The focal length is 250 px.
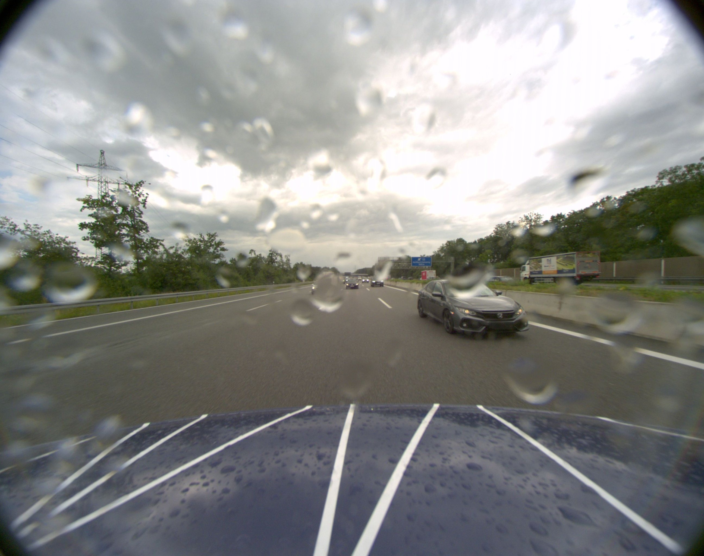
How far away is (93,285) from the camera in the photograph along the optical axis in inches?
761

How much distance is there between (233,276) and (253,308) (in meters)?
27.9

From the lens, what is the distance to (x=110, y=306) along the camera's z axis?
1674cm

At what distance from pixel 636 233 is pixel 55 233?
7088cm

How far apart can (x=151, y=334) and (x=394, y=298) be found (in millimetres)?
14262

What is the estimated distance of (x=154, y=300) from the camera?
20607mm

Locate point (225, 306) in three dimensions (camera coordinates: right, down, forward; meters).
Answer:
(-8.29, 1.67, 15.98)

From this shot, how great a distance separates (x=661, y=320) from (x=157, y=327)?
14.7 meters

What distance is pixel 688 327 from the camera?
492 centimetres

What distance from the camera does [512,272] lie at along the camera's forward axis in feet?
175

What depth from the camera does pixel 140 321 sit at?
424 inches

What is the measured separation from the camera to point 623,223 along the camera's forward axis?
34606mm

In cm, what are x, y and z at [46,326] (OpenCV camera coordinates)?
(-1260, 189, 1015)

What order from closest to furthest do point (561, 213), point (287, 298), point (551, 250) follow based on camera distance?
point (287, 298), point (551, 250), point (561, 213)

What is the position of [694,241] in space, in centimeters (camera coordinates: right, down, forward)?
(3901, -446, 2828)

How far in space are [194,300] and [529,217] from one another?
65743 mm

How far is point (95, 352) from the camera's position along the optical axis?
6.13 meters

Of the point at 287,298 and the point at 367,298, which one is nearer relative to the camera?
the point at 367,298

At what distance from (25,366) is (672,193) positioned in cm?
4885

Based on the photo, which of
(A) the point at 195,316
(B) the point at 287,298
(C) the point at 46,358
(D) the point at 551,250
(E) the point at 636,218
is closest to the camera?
(C) the point at 46,358

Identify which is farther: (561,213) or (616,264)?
(561,213)

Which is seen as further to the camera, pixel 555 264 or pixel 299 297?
pixel 555 264

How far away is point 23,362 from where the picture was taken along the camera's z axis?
548 cm
